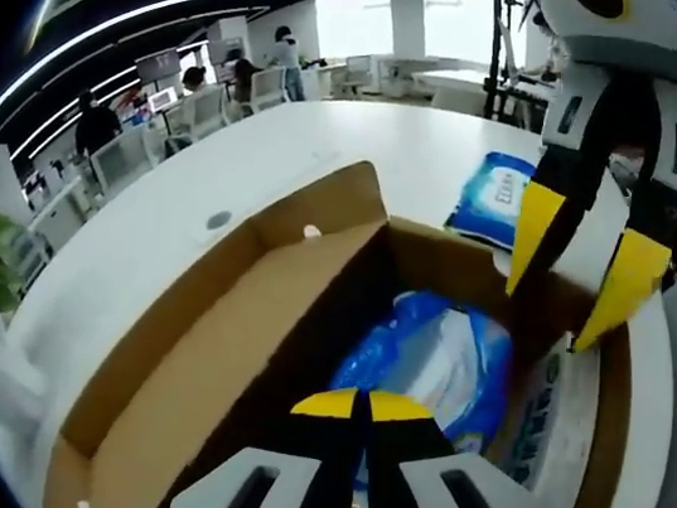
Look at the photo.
estimated depth of the surface at (589, 241) (millimeters): 228
the surface at (337, 120) distance from viewpoint (millimeters): 648
spatial distance the surface at (337, 120) to the surface at (486, 203) (millimeters): 531
sensor-to-surface at (318, 419) distance (millimeters): 74
